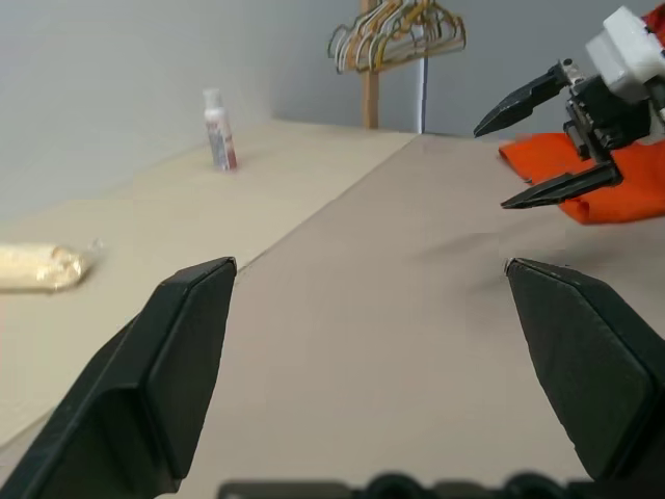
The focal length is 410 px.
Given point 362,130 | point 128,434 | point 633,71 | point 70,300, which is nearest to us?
point 128,434

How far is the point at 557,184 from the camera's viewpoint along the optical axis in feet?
0.993

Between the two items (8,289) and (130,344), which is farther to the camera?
(8,289)

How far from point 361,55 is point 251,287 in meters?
0.499

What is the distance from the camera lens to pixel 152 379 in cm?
6.1

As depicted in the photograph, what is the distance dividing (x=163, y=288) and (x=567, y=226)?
45.2 centimetres

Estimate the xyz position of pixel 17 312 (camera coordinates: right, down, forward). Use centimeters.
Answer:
(-28.5, 5.7, 36.2)

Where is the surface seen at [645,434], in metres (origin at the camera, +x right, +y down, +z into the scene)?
(0.048, 0.028, 0.062)

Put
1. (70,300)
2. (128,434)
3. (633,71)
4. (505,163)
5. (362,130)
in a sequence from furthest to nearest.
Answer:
(362,130), (505,163), (70,300), (633,71), (128,434)

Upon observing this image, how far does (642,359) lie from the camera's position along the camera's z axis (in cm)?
6.2

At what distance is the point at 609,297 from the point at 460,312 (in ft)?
0.830

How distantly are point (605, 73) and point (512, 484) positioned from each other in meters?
0.292

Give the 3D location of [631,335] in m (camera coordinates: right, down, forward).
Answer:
(0.048, 0.014, 0.066)

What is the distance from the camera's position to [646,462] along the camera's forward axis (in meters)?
0.063

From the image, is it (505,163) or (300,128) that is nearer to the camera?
(505,163)

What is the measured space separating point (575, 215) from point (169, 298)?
47.3 centimetres

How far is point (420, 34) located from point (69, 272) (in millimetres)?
709

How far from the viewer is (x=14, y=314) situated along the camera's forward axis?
1.179 feet

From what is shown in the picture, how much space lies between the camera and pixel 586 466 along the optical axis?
0.073 meters

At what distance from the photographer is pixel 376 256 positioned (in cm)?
40.5

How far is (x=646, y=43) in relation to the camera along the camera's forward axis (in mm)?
239

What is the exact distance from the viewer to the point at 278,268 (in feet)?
1.310

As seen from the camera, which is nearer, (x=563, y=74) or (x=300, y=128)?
(x=563, y=74)
